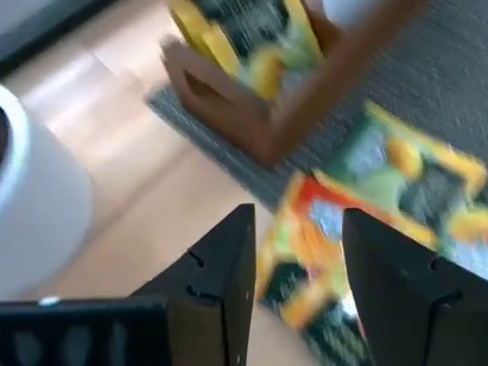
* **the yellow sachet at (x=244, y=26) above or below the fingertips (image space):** above
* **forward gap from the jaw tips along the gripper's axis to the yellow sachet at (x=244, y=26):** 11.4 centimetres
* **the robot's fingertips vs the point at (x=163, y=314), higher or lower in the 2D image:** higher
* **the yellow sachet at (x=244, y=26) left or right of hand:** left
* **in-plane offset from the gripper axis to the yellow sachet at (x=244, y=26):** left by 2.4 centimetres, then up by 5.0 centimetres
